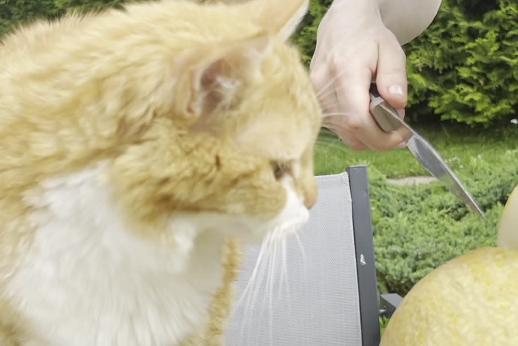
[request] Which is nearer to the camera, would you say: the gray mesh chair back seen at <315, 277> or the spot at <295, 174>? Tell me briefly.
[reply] Going with the spot at <295, 174>.
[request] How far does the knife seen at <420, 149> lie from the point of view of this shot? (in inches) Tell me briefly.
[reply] The knife seen at <420, 149> sits about 34.4 inches away.
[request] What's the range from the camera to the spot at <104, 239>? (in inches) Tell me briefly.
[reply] Depth: 29.2 inches.
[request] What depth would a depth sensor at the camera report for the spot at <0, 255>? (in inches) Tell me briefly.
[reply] 29.7 inches or so.
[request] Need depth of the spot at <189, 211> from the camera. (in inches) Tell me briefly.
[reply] Roughly 28.9 inches from the viewpoint.
